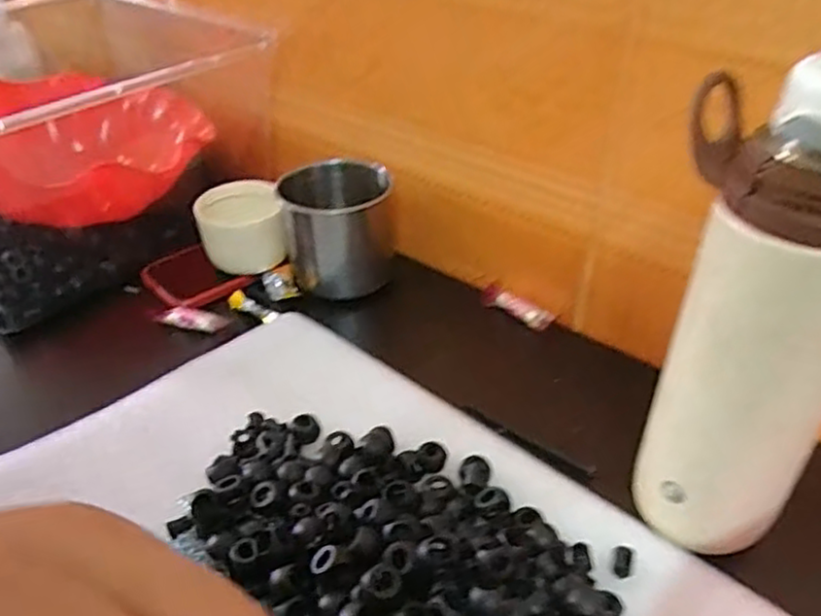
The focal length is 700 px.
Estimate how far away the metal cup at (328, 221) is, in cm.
52.3
